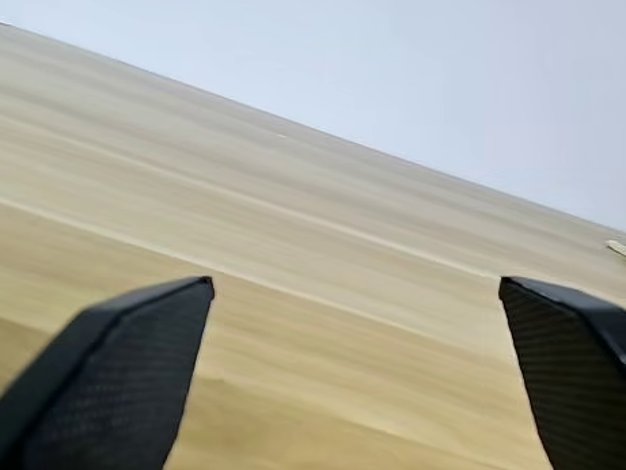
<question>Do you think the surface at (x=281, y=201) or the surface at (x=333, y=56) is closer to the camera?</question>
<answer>the surface at (x=281, y=201)</answer>
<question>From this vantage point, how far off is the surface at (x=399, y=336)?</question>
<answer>approximately 8.6 inches</answer>
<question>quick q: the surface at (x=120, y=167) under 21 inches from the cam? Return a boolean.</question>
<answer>true</answer>
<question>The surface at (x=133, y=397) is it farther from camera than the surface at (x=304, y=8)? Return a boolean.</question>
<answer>false</answer>
